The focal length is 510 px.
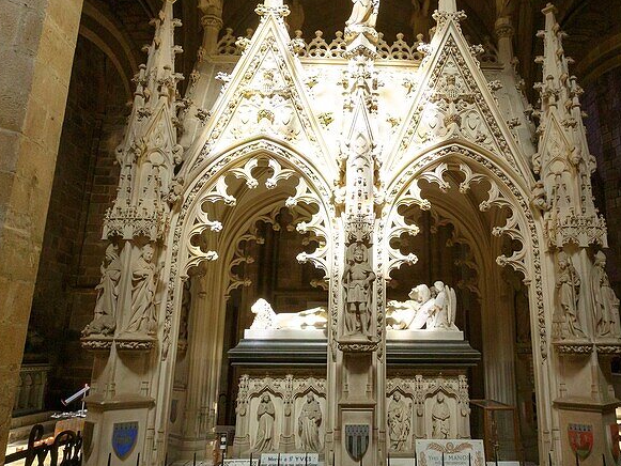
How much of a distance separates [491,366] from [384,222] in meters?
3.11

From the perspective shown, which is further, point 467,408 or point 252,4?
point 252,4

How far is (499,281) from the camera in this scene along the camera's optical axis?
709 cm

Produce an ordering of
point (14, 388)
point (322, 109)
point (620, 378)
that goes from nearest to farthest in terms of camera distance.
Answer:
1. point (14, 388)
2. point (322, 109)
3. point (620, 378)

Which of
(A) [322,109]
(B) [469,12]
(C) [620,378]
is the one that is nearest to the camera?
(A) [322,109]

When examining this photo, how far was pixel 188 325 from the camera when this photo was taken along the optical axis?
23.8ft

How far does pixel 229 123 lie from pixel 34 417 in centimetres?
724

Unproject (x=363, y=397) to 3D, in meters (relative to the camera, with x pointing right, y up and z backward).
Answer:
(0.53, -1.55, -4.92)

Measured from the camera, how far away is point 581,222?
4968mm

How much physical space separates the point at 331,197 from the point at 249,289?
6.17 meters

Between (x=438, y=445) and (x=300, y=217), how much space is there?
18.4 ft

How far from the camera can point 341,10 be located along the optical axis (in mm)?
11837

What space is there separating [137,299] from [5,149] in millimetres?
2195

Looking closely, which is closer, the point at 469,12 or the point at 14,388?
the point at 14,388

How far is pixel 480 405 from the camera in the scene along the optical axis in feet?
19.4

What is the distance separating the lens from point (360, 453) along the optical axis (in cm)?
474

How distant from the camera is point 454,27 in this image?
19.9ft

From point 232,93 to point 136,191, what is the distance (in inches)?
62.0

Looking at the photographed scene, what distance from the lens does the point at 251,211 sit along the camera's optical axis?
761 centimetres

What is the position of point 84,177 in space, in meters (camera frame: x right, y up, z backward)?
(-5.15, 1.32, -12.55)

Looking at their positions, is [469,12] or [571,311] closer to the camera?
[571,311]

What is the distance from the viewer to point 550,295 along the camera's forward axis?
507cm

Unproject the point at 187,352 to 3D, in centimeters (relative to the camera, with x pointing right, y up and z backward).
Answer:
(-161, -159, -725)
